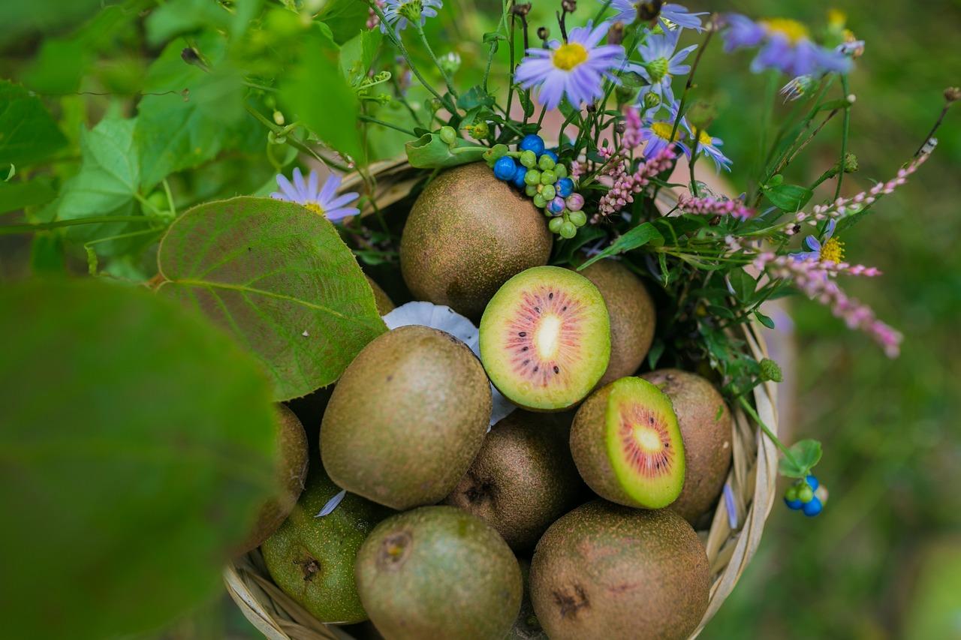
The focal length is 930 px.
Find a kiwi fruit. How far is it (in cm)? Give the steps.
Position in the image: (619, 575)
Opposite edges: (531, 575), (709, 575)
Size in the image = 709 - 531 = 178 px
Real size ~ 5.6 cm
Depth = focal length * real size / size in the image = 930 * 5.6 / 178 = 29.3 cm
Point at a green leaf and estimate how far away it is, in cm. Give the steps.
Position in the image: (273, 287)
Opposite edges: (181, 216), (357, 351)
Size in the image = sqrt((357 - 181)**2 + (351 - 216)**2) = 222 px
Real size ~ 7.1 cm
Depth = focal length * real size / size in the image = 930 * 7.1 / 222 = 29.7 cm
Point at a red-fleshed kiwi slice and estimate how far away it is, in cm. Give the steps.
Position in the image: (546, 338)
Opposite edges: (538, 410), (553, 268)
Size in the image = sqrt((553 - 538)**2 + (410 - 268)**2) = 143 px
Real size ~ 4.7 cm
Depth = focal length * real size / size in the image = 930 * 4.7 / 143 = 30.6 cm
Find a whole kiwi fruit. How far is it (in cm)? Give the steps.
Position in the image: (407, 417)
Opposite edges: (359, 494), (455, 338)
Size in the image = sqrt((455 - 359)**2 + (494 - 338)**2) = 183 px
Real size ~ 5.6 cm
Depth = focal length * real size / size in the image = 930 * 5.6 / 183 = 28.5 cm
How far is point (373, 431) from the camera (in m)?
0.280
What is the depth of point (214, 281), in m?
0.300
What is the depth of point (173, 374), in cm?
22.5
